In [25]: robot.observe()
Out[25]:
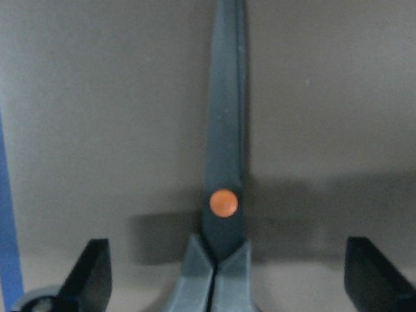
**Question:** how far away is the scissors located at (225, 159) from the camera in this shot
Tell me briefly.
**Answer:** The scissors located at (225, 159) sit 14.2 centimeters from the camera.

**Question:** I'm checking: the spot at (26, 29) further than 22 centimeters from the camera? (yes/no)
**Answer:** no

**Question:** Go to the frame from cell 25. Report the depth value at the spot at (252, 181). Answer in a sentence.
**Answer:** The z-distance from the camera to the spot at (252, 181) is 14.5 centimeters.

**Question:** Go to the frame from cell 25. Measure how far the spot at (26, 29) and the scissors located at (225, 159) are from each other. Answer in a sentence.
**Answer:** The scissors located at (225, 159) lie at a distance from the spot at (26, 29) of about 8.5 centimeters.

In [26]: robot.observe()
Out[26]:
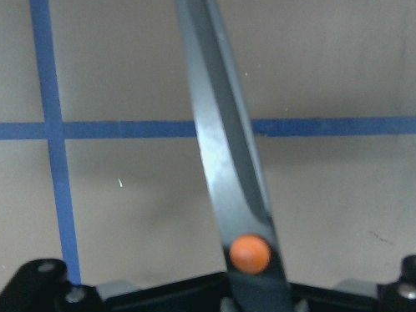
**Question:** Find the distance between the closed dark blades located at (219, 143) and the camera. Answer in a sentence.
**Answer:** Along the camera's viewing axis, the closed dark blades located at (219, 143) are 11.9 centimeters out.

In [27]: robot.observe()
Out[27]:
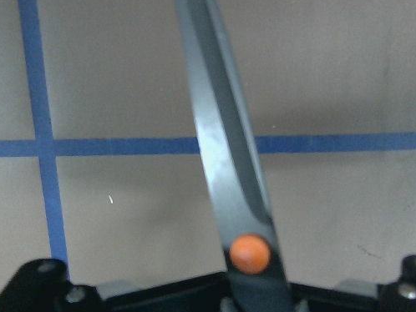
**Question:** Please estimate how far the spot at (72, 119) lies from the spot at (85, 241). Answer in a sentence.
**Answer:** The direct distance between the spot at (72, 119) and the spot at (85, 241) works out to 7.1 centimeters.

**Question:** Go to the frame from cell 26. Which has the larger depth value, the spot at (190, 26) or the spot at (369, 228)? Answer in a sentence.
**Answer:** Of the spot at (190, 26) and the spot at (369, 228), the one farther from the camera is the spot at (369, 228).

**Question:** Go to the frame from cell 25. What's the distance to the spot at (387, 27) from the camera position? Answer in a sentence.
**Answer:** The distance from the camera to the spot at (387, 27) is 13.0 centimeters.

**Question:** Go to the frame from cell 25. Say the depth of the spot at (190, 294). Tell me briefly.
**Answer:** The depth at the spot at (190, 294) is 14.4 centimeters.

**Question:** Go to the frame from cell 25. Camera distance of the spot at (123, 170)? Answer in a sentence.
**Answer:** Looking through the camera, the spot at (123, 170) is about 14.6 centimeters away.

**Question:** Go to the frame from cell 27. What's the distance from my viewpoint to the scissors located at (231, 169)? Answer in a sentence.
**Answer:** The range from the camera to the scissors located at (231, 169) is 11.8 centimeters.

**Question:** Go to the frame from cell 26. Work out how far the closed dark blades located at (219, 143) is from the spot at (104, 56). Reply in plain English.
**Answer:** Straight-line distance, the closed dark blades located at (219, 143) to the spot at (104, 56): 11.1 centimeters.

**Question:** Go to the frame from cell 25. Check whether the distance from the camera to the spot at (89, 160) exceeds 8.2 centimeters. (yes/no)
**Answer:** yes

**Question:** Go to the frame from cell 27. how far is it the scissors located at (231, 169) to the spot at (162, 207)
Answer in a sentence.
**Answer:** The estimated distance from the spot at (162, 207) to the scissors located at (231, 169) is 10.9 centimeters.

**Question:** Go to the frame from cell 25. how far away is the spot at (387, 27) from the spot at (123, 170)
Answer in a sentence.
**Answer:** The straight-line distance between the spot at (123, 170) and the spot at (387, 27) is 10.5 centimeters.

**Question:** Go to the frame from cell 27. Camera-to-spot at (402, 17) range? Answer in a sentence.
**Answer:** The photo places the spot at (402, 17) at a depth of 20.0 centimeters.

